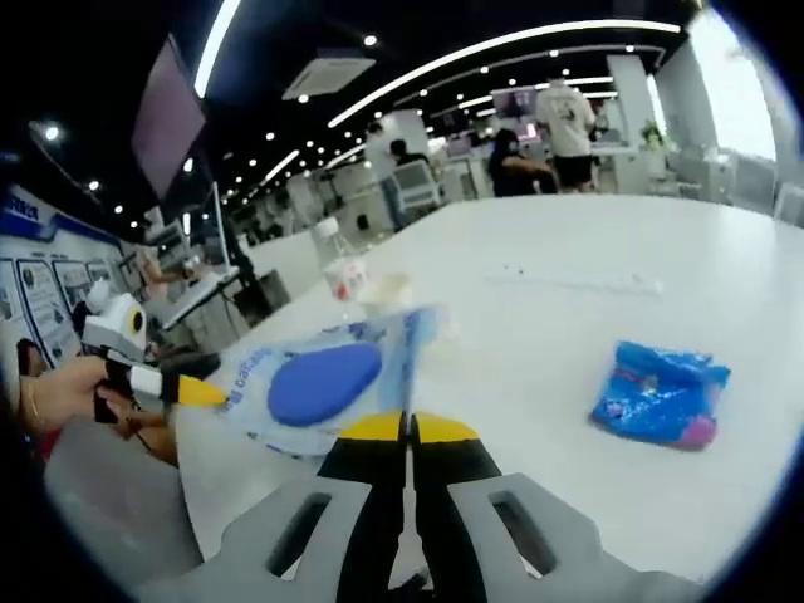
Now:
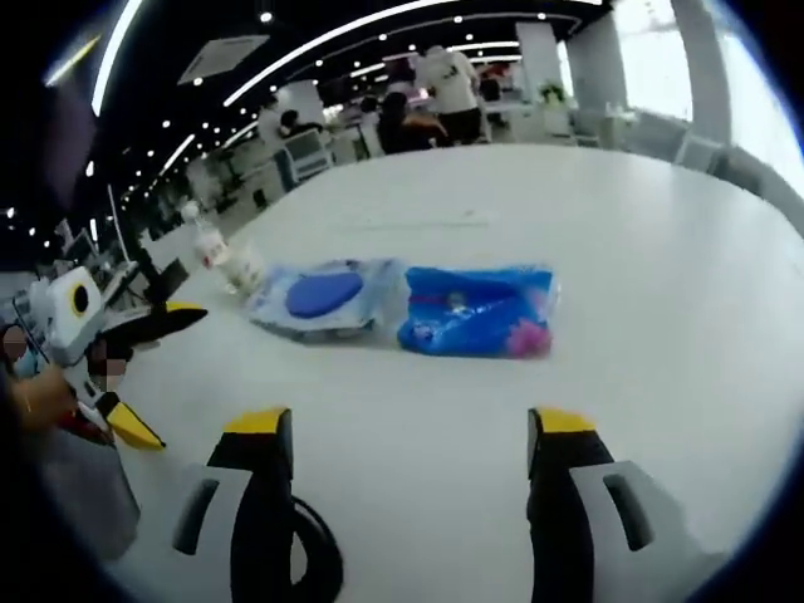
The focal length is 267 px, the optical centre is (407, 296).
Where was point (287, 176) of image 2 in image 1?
[394, 205]
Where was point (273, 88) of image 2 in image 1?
[378, 114]
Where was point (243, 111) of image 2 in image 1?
[347, 134]
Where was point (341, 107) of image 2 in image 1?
[443, 140]
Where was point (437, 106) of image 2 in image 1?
[551, 147]
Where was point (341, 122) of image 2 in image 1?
[446, 155]
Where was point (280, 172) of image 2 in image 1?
[387, 200]
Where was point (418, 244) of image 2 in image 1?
[589, 310]
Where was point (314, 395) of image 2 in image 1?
hidden
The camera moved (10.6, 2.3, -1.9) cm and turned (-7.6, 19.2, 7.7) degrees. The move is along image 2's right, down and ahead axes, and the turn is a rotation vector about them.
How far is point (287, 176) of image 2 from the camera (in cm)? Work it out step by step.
Match in image 1: (394, 205)
Lens distortion: too large to triangulate
Depth by eye ≈ 290.1 cm
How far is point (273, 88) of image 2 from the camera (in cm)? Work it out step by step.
Match in image 1: (378, 114)
Lens distortion: too large to triangulate
Depth by eye ≈ 316.1 cm
